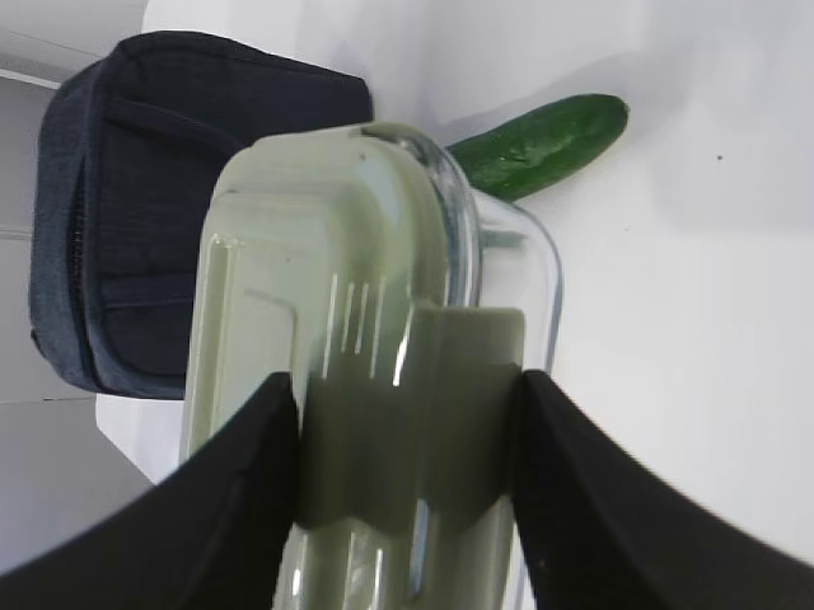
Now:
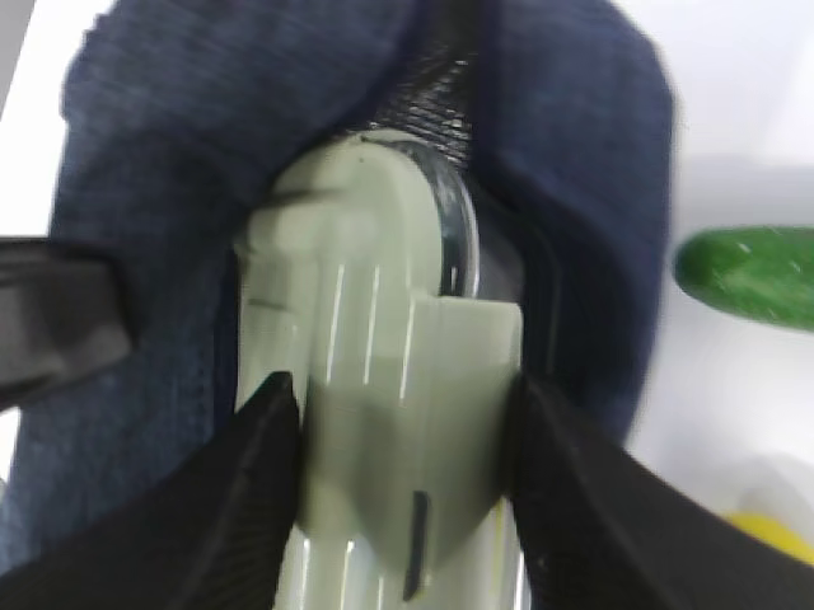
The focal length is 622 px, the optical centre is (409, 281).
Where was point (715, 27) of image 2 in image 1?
[405, 53]
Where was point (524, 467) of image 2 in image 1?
on the gripper
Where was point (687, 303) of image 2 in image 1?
hidden
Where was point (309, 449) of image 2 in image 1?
moved
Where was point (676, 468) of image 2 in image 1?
hidden
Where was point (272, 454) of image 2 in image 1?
on the gripper
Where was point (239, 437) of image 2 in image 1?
on the gripper
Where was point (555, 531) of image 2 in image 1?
on the gripper
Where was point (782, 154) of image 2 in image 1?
[441, 122]
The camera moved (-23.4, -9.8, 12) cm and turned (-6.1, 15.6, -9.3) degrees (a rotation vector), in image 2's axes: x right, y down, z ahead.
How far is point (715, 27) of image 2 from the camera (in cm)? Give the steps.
In image 1: (405, 53)
Lens distortion: small
Without the rotation = (405, 53) rotated by (6.1, -15.6, 9.3) degrees = (274, -46)
Disparity in x = 274 − 715 = -441 px
Pixels from centre = 274 − 409 = -135 px
Depth = (focal length × move right − pixels from centre × move ahead) / disparity = (622 × (-23.4) − (-135) × 12) / (-441) = (-14554.8 − (-1620)) / (-441) = -12934.8 / (-441) = 29.3 cm
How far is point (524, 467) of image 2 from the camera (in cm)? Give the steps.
In image 1: it moves with the camera, so can't triangulate
Depth by eye ≈ 10.5 cm
